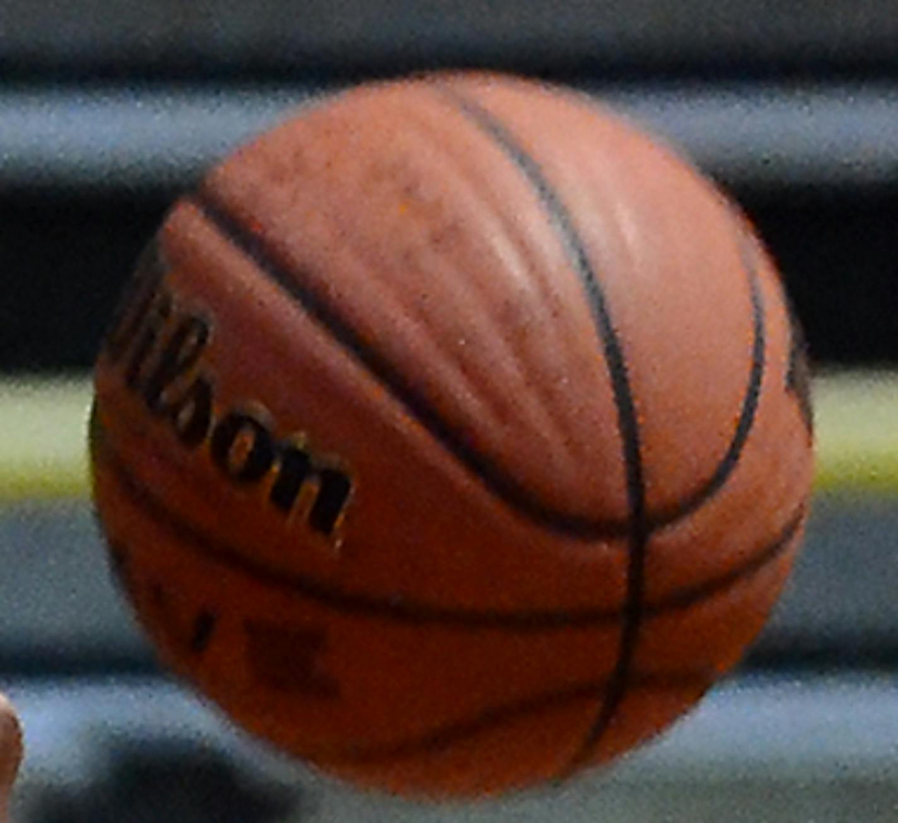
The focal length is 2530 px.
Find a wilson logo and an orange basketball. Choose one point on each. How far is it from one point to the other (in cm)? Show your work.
Wilson logo: pixel (197, 413), depth ~ 83.2 cm
Orange basketball: pixel (451, 435), depth ~ 80.9 cm
Gap across the image ~ 8.4 cm
Depth gap = 83.2 - 80.9 = 2.3 cm
Distance = sqrt(gap across the image**2 + depth gap**2) = sqrt(8.4**2 + 2.3**2) = 8.7 cm
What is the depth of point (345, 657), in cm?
82.8
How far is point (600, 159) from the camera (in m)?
0.853
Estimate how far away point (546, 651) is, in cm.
82.4
